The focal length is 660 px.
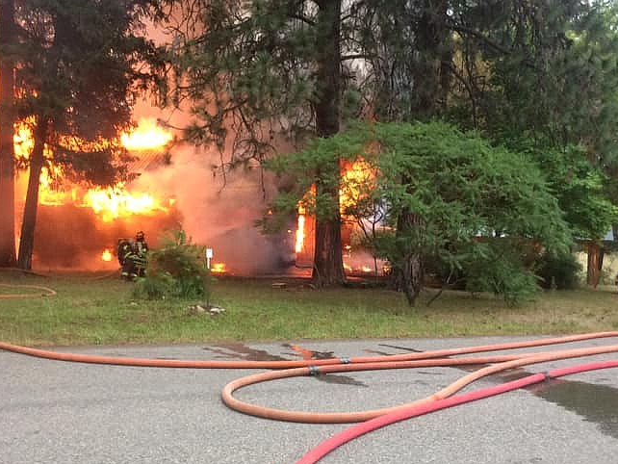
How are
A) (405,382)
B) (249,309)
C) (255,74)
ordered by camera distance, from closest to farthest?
(405,382), (249,309), (255,74)

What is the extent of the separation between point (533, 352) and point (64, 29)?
1627 cm

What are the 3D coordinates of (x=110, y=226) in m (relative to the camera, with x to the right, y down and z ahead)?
(-8.09, -0.22, 26.38)

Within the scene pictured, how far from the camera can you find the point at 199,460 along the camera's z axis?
366 centimetres

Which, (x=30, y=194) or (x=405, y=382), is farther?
(x=30, y=194)

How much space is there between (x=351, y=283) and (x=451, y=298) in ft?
11.6

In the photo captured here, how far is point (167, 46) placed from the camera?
17.4 metres

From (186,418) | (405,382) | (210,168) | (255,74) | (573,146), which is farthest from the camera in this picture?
(210,168)

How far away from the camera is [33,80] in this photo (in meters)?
17.4

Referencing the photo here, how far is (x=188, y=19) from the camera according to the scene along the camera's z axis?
708 inches

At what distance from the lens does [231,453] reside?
378cm

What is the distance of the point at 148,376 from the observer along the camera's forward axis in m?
5.89

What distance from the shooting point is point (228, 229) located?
86.8 ft

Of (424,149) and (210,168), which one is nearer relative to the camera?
(424,149)

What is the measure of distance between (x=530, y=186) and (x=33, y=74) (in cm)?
1291

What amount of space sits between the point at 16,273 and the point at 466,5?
14204 mm

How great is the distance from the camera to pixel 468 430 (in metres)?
4.45

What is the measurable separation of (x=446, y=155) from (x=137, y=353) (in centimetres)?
704

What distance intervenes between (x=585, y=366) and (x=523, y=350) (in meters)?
1.50

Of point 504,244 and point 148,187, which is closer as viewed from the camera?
point 504,244

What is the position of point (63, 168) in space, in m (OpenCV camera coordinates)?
(-7.53, -1.93, 19.84)

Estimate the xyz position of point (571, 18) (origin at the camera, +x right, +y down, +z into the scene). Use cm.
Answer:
(568, -462, 1492)

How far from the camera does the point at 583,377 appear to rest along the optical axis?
21.2 feet
